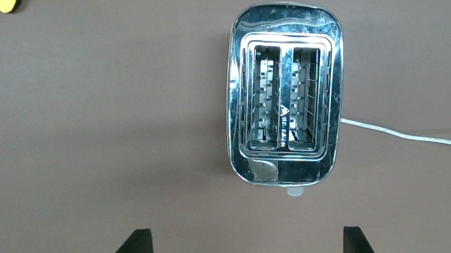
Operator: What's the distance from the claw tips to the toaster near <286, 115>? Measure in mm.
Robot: It's 289 mm.
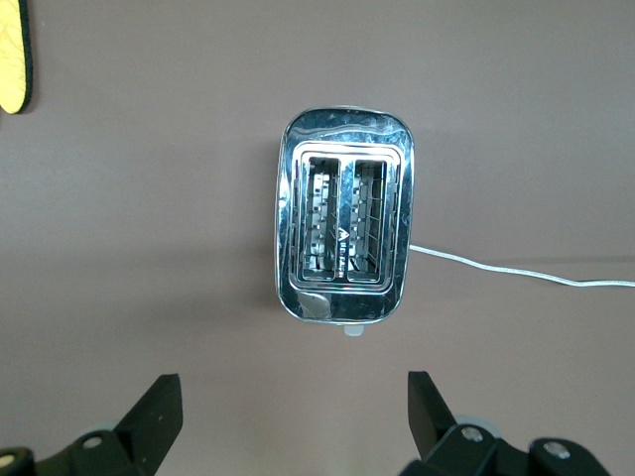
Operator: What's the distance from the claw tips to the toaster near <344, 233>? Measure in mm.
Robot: It's 291 mm.
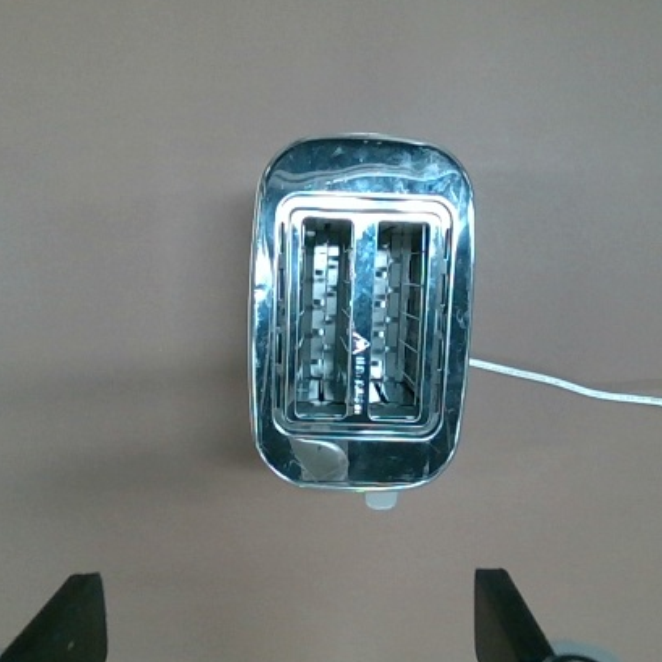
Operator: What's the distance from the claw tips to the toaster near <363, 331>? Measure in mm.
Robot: It's 290 mm.
